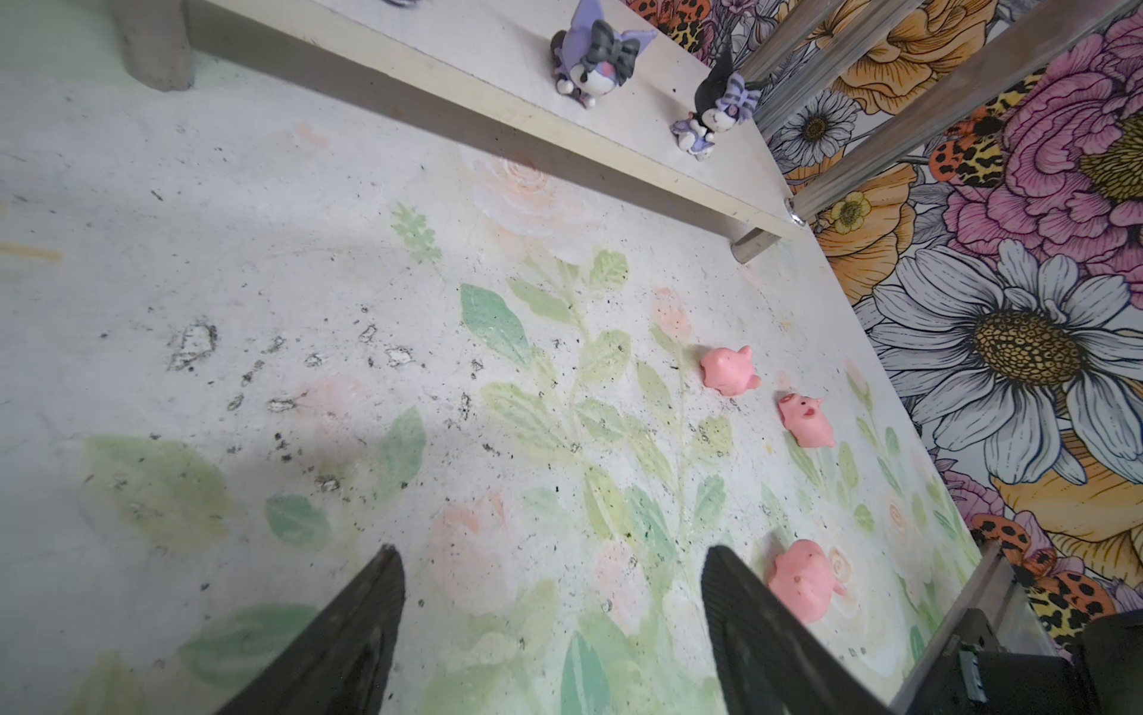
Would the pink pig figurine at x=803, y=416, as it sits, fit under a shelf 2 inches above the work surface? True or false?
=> True
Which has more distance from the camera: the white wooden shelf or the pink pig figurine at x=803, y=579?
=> The pink pig figurine
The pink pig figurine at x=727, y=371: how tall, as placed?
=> About 1.0 inches
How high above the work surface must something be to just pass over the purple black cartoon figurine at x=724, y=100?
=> About 4.5 inches
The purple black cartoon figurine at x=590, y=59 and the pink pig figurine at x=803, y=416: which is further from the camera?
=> The pink pig figurine
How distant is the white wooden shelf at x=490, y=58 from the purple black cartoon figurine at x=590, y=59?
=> About 2.0 inches
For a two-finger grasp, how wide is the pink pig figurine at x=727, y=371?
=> About 1.5 inches
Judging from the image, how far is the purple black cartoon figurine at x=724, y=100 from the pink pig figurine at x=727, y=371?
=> About 6.8 inches
